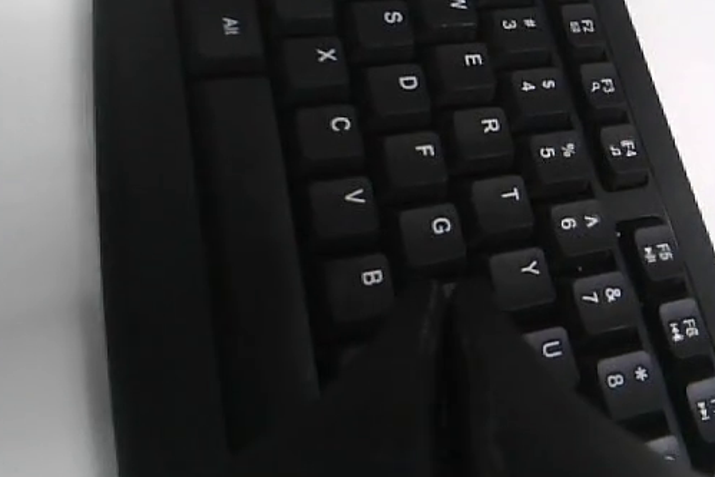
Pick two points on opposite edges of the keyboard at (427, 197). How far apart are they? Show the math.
Real span: about 14.8 cm
Opposite edges: (99, 197), (692, 197)
Span in the image = 692 - 99 = 593 px
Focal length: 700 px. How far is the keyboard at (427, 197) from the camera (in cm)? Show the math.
Depth = focal length * real span / span in the image = 700 * 14.8 / 593 = 17.5 cm
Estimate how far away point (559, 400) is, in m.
0.078
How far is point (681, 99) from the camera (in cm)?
23.2
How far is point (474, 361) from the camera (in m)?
0.087
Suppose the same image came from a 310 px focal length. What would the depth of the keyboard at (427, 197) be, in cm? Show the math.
Depth = focal length * real span / span in the image = 310 * 14.8 / 593 = 7.7 cm
